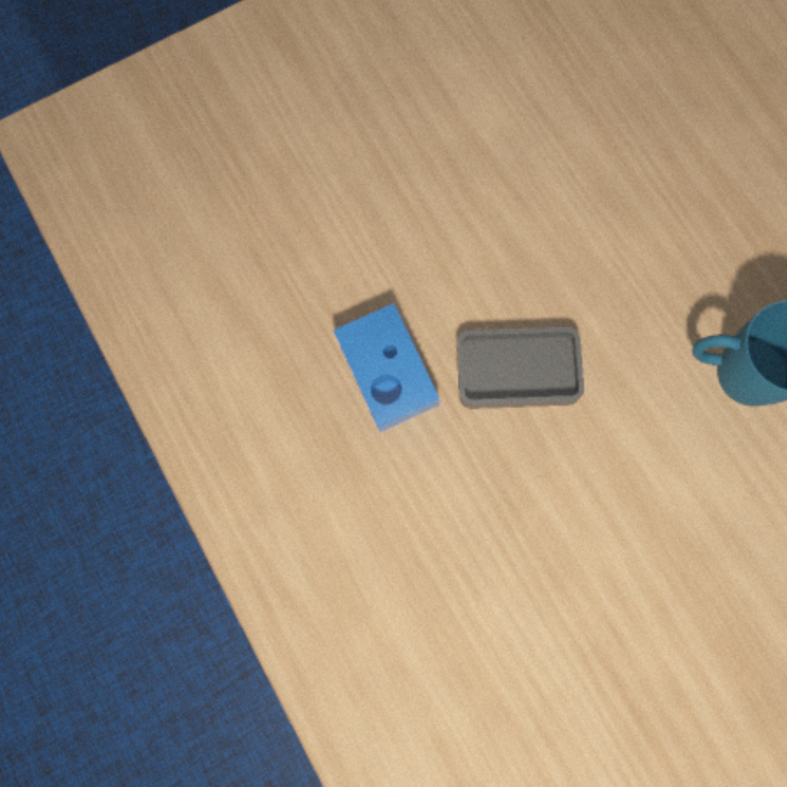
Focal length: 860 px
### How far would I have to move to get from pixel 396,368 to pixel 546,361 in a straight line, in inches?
5

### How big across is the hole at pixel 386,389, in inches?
1

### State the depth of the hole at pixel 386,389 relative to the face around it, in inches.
1

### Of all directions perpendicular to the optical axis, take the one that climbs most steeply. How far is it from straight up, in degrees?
78

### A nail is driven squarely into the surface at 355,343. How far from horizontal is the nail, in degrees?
90

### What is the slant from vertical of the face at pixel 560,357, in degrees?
90

